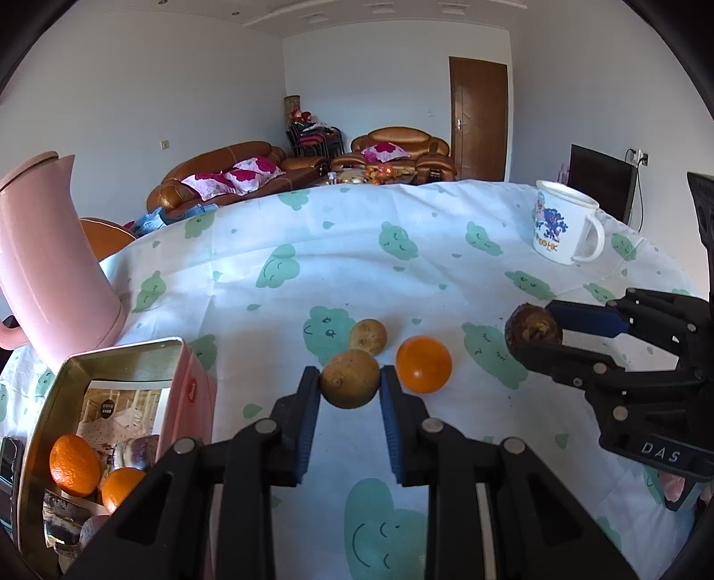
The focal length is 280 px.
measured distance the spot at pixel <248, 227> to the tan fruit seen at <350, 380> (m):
0.271
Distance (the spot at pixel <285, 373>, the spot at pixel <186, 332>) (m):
0.112
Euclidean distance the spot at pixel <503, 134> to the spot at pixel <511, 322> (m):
4.424
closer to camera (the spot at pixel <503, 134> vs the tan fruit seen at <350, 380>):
tan fruit seen at <350, 380>
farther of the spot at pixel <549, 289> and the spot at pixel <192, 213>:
spot at pixel <192, 213>
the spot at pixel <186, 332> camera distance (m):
0.212
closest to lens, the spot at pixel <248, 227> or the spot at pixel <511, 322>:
spot at pixel <511, 322>
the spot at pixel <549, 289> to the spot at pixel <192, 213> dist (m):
1.563
